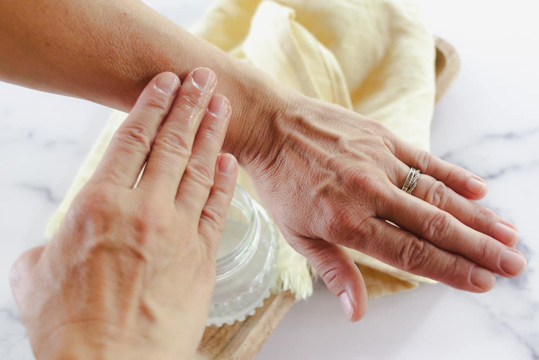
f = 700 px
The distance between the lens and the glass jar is 45.5 centimeters.
